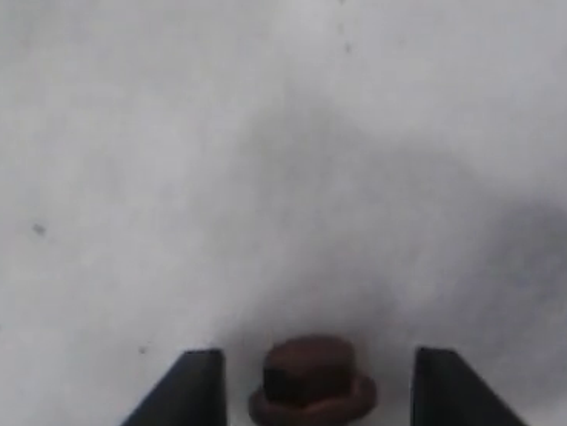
Input: How far away does point (255, 136) sit from the point where this was shot (metres)? Reply in plain English.
Output: The camera is separated from point (255, 136) by 0.122 m.
Input: How far away does point (129, 219) sit from the point where this was shot (metres)? Reply in plain English.
Output: The camera is separated from point (129, 219) by 0.125 m.
Input: How far away does point (564, 71) sit from the point where this was shot (metres)? Reply in plain English.
Output: The camera is separated from point (564, 71) by 0.120 m.
Input: How far away does point (122, 283) sit from the point where this was shot (metres)? Reply in plain English.
Output: The camera is separated from point (122, 283) by 0.126 m.
Input: How far away does point (162, 17) sit from the point where this was shot (metres)? Reply in plain English.
Output: The camera is separated from point (162, 17) by 0.120 m.
Input: How far away does point (57, 351) sit from the point where this was shot (metres)? Reply in plain English.
Output: The camera is separated from point (57, 351) by 0.128 m.
Input: Camera distance of point (434, 248) (metres)? Reply in plain English.
Output: Point (434, 248) has a depth from the camera of 0.124 m.
Input: What's the length of the vector from point (162, 17) to point (129, 219) (metres)? Reply in plain English.
Output: Between point (162, 17) and point (129, 219), the distance is 0.033 m.
